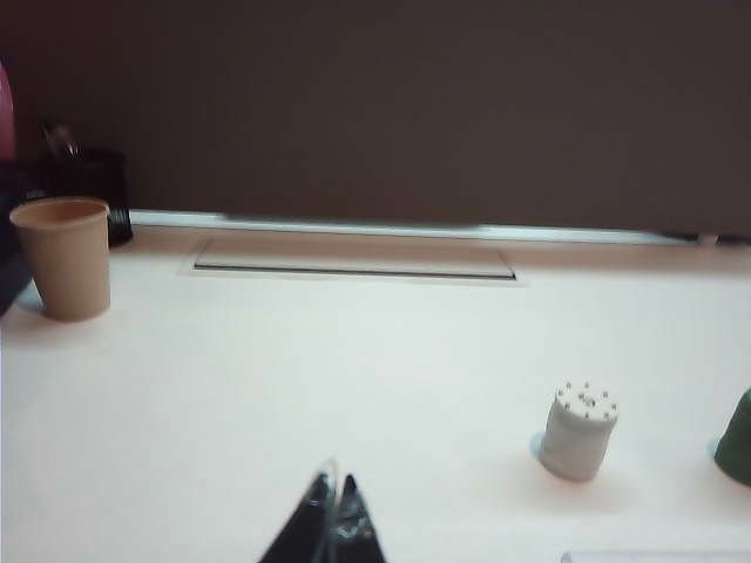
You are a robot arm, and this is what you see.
What is the distance between the camera and the tan paper cup, in centimetres? No need to be exact. ~45 centimeters
Operator check: the tan paper cup left or right of TCP? Left
